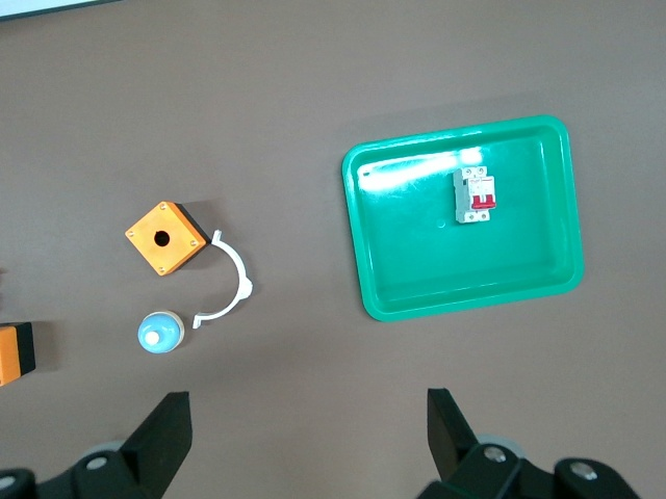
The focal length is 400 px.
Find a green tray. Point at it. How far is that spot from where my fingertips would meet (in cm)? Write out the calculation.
Where the fingertips would meet: pixel (309, 397), depth ≈ 16.4 cm
Green tray: pixel (359, 251), depth ≈ 59.7 cm
Forward = object depth − fingertip depth = 59.7 − 16.4 = 43.3 cm
Right of the fingertips ≈ 4.6 cm
Down from the fingertips ≈ -6.0 cm
Straight-line distance = √(forward² + right² + down²) = √(43.3² + 4.6² + (-6.0)²) = 44.0 cm
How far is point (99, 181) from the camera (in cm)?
60.5
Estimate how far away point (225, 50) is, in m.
0.593
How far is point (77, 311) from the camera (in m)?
0.618
